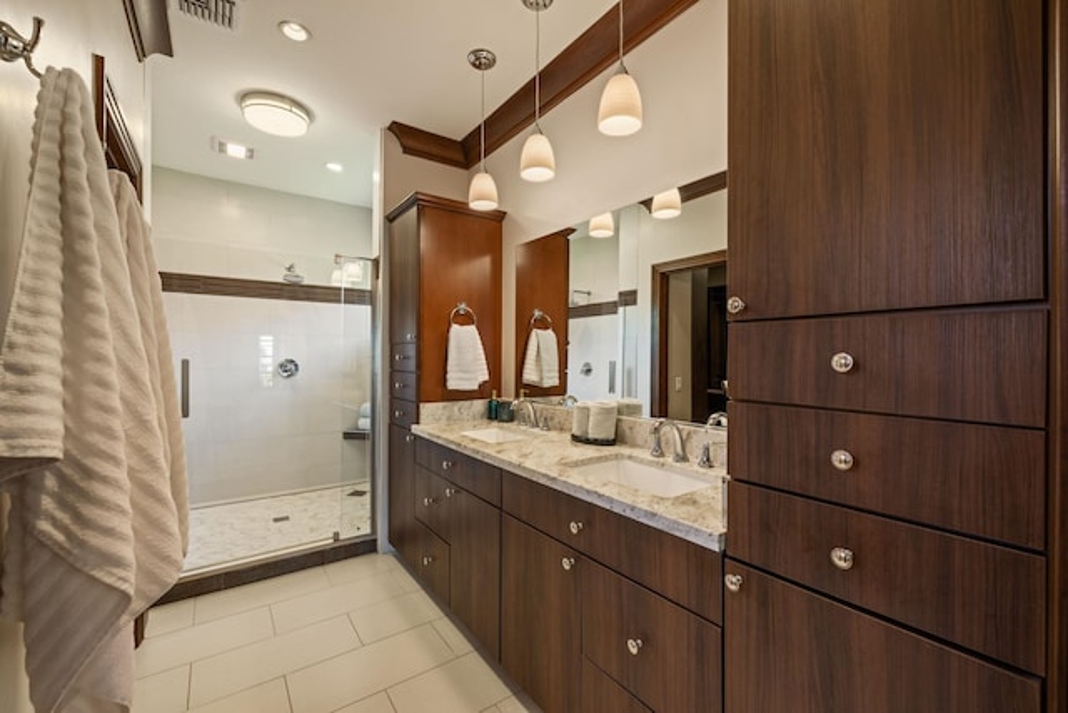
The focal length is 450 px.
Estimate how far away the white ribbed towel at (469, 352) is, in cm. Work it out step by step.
Opposite edges: (467, 324), (467, 391)
Actual span ~ 37.9 cm
Span in the image = 391 - 324 = 67 px
Distance from the camera = focal length * actual span / span in the image = 450 * 37.9 / 67 = 254.6 cm
